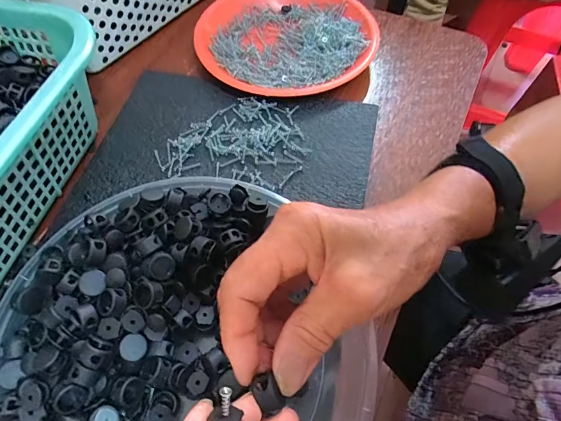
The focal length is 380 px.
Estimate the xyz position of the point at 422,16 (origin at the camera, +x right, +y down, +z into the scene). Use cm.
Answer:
(28.5, -39.0, 77.4)

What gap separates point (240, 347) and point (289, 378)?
0.091 feet

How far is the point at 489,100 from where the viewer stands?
1.190 meters

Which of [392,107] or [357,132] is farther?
[392,107]

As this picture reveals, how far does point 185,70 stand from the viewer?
0.423 metres

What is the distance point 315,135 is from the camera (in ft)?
1.174

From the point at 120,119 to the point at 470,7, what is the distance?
83.0 cm

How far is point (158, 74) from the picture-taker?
0.404 m

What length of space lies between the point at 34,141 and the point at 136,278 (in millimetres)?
129

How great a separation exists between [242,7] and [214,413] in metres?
0.434

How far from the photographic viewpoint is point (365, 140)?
0.353m

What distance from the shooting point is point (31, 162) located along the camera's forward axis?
10.76 inches

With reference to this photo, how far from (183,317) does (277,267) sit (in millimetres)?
109

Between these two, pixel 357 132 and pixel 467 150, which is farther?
pixel 357 132

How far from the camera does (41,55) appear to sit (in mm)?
334

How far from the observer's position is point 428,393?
0.372 metres

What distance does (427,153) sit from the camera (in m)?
0.368

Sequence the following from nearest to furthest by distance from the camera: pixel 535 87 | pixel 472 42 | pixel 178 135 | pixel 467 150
pixel 467 150, pixel 178 135, pixel 472 42, pixel 535 87

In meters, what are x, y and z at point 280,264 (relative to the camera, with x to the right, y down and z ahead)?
(0.000, 0.024, 0.167)

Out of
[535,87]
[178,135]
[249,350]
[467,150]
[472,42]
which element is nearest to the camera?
[249,350]

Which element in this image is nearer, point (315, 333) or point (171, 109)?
point (315, 333)

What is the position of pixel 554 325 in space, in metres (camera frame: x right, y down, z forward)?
(0.215, 0.091, 0.306)

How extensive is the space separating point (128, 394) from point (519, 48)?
1253 millimetres
